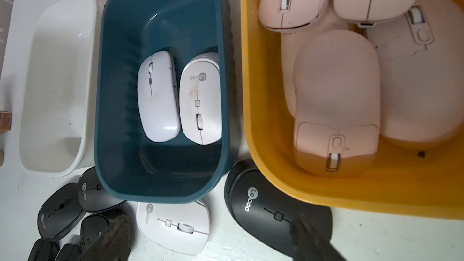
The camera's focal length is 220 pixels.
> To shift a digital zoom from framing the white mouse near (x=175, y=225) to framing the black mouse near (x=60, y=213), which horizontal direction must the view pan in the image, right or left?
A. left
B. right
A.
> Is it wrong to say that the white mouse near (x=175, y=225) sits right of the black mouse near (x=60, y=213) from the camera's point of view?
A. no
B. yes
A.
